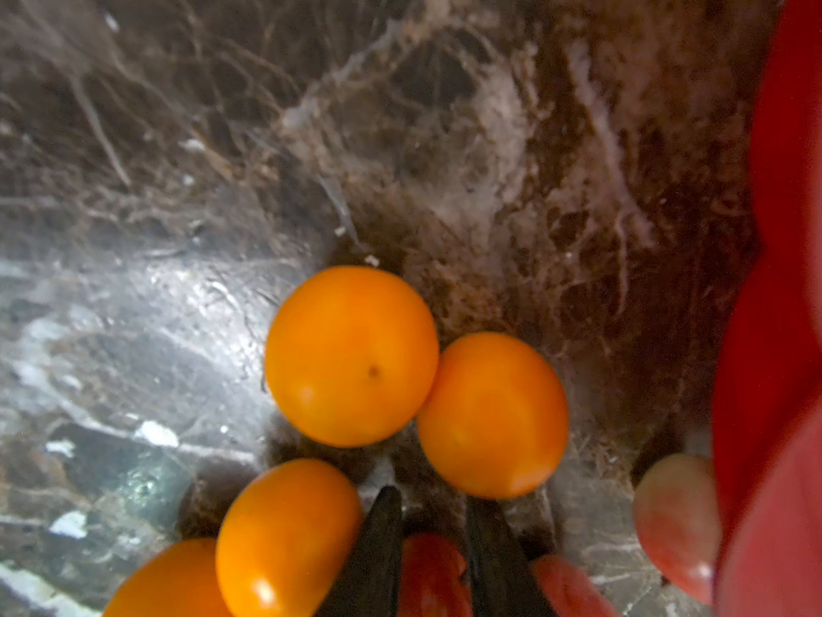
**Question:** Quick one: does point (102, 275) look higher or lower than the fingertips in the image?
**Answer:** higher

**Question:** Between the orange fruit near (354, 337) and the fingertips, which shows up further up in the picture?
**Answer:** the orange fruit near (354, 337)

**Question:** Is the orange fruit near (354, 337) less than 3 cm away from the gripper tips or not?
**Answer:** no

